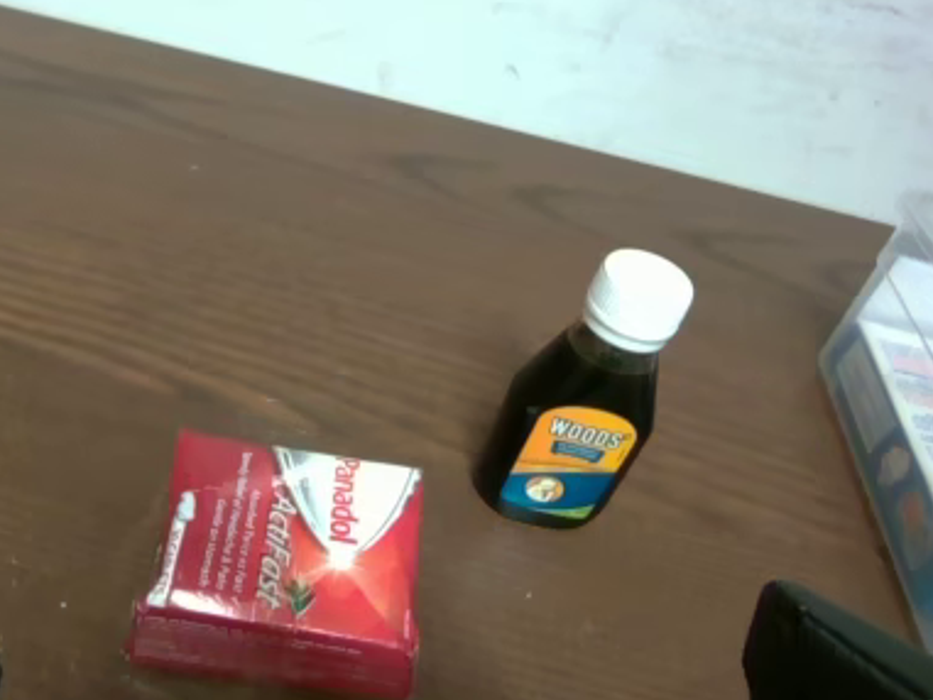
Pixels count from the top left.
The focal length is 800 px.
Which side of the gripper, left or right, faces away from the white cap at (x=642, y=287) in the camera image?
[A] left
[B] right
[A]
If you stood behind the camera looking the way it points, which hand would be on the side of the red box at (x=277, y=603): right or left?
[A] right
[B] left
[B]
